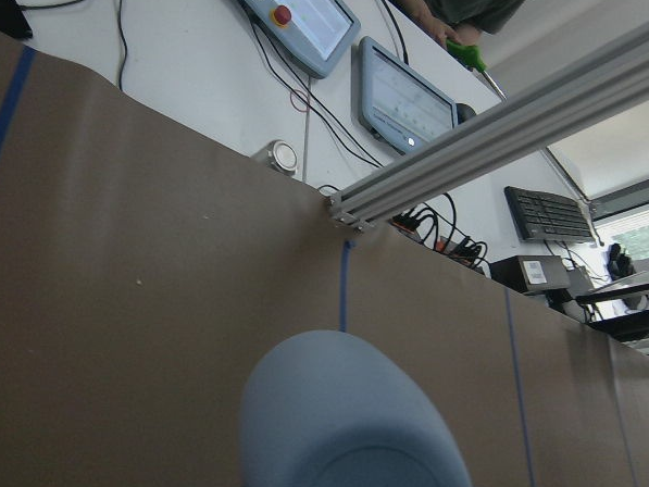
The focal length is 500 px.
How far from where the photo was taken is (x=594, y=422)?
1.069 metres

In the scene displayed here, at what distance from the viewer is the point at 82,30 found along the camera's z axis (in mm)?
598

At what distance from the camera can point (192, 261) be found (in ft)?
1.687

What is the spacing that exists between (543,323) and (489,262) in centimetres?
17.7

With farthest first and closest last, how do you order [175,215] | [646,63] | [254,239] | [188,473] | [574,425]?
[574,425] → [254,239] → [175,215] → [188,473] → [646,63]

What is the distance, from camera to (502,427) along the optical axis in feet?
2.699

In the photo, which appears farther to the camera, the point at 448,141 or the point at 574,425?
the point at 574,425

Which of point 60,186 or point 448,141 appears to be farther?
point 448,141

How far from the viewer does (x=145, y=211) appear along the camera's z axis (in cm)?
49.2

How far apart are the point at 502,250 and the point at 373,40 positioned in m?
0.582

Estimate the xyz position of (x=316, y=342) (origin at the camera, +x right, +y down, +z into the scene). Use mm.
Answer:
(-3, 40, 205)

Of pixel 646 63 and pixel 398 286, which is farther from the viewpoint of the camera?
pixel 398 286

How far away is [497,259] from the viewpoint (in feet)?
3.934

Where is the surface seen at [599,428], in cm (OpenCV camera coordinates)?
(58.5, 39.5, 108.0)

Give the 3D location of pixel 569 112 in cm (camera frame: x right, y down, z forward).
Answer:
(22.0, -11.8, 45.5)

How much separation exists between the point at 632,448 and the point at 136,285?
1.210m

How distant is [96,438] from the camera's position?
0.404 m

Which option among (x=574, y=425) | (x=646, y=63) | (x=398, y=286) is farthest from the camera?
(x=574, y=425)

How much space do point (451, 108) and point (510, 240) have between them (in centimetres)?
36.5

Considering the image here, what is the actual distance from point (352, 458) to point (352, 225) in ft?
1.848

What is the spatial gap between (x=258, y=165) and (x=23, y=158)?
25.8cm

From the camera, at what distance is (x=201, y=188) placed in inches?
21.55

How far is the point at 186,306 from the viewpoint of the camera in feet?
1.620
